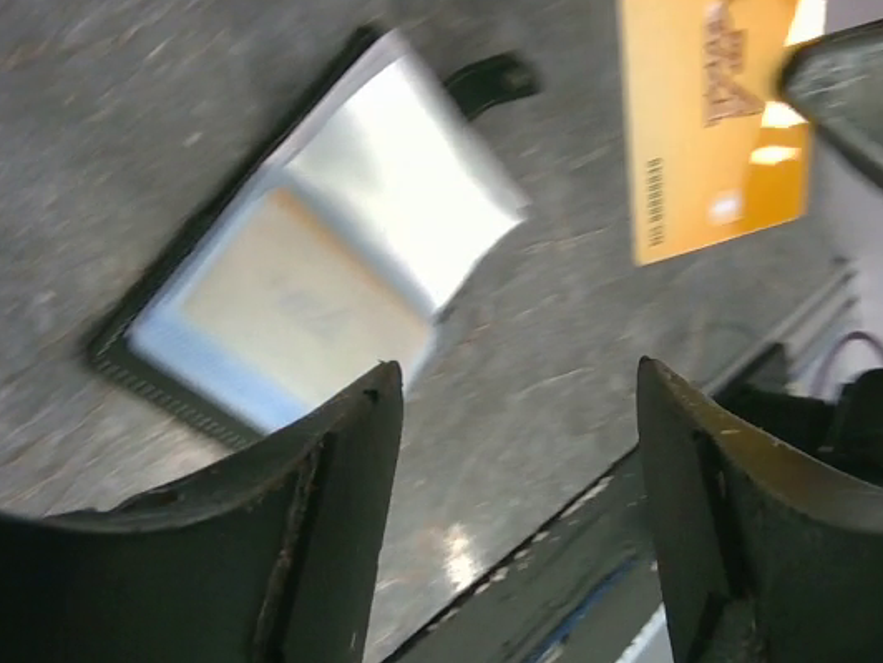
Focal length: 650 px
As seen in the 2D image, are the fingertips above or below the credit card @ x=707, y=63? below
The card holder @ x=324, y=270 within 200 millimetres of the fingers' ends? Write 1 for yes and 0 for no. 1
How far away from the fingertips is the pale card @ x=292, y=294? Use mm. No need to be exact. 117 millimetres
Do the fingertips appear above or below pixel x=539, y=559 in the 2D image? above
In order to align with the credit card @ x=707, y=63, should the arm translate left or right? right
